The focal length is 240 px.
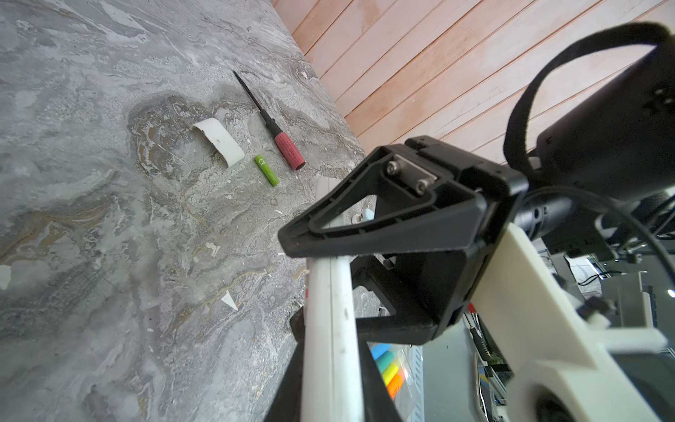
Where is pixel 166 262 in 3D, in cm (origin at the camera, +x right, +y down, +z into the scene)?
(-13.3, 3.4, 19.3)

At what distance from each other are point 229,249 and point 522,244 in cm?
23.2

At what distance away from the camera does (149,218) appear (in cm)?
19.5

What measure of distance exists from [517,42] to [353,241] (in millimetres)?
700

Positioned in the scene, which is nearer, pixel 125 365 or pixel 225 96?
pixel 125 365

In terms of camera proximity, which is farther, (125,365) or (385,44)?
(385,44)

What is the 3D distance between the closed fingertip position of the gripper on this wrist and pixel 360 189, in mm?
71

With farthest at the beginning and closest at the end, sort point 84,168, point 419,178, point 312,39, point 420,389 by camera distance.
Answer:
point 312,39, point 420,389, point 84,168, point 419,178

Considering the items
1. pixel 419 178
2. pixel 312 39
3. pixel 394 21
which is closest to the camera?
pixel 419 178

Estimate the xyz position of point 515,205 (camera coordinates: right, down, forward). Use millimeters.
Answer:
(83, -5, 106)

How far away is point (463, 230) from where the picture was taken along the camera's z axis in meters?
0.096

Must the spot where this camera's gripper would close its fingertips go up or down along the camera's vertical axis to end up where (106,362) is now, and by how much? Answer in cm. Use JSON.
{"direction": "down", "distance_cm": 3.4}

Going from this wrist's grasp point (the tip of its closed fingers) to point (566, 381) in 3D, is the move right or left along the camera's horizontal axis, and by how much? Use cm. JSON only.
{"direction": "right", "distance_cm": 8.0}

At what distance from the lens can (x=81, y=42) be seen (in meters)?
0.206

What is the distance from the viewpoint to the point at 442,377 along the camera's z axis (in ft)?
1.620

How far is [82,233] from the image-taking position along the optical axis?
0.161 meters

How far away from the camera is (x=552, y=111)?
56.5cm

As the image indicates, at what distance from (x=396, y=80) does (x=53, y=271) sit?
0.692 meters

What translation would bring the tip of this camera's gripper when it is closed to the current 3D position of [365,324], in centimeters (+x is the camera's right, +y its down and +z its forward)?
(2.1, 0.5, 4.0)

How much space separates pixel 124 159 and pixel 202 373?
17.5cm

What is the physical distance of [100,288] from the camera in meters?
0.158

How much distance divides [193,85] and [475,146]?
0.672 m

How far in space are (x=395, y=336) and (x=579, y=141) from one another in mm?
138

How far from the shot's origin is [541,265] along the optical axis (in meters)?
0.103

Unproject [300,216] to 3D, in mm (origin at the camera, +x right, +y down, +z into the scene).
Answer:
(-13, 0, 106)

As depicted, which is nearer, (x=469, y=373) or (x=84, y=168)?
(x=84, y=168)

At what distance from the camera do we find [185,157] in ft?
0.790
